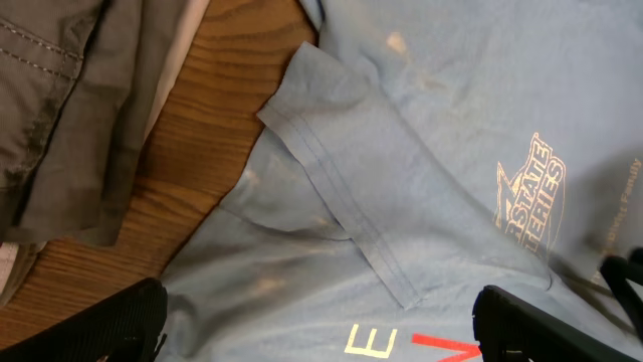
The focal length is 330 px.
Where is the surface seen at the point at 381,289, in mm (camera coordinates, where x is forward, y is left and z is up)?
(223, -40, -73)

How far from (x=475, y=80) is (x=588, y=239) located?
15.0cm

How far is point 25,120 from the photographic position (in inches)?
4.61

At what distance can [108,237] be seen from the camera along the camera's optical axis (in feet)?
0.519

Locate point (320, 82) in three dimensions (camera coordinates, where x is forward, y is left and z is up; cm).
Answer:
(19.8, 0.1, 6.0)

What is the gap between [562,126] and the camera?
22.5 cm

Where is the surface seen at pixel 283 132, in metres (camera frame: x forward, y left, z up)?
(0.199, 0.024, 0.030)

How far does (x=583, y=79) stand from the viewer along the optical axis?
0.222 m

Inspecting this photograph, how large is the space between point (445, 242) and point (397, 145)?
0.076 metres

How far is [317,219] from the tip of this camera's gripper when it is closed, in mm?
115

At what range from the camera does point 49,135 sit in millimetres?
128

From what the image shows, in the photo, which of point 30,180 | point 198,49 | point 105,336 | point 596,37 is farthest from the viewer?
point 596,37

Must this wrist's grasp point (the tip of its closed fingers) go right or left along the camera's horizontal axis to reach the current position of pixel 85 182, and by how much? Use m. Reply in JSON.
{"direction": "left", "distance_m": 0.096}

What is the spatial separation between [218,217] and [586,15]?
274 millimetres

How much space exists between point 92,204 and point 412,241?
182mm

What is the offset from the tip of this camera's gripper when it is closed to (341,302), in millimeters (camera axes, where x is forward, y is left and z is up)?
(125, -13, -47)

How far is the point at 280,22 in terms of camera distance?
0.623ft

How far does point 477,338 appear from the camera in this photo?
94mm

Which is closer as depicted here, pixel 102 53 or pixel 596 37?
pixel 102 53

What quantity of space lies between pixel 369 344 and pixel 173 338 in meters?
0.129

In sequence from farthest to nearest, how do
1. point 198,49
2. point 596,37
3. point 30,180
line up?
1. point 596,37
2. point 198,49
3. point 30,180

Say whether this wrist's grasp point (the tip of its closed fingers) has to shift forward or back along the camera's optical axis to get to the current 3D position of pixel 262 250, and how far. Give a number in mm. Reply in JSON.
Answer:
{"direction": "forward", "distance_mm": 112}

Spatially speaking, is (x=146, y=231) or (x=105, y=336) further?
(x=146, y=231)

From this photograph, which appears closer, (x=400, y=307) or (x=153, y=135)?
(x=153, y=135)

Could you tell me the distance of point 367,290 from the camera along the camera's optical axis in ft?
0.727

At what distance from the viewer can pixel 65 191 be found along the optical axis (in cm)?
13.0

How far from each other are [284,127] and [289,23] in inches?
2.37
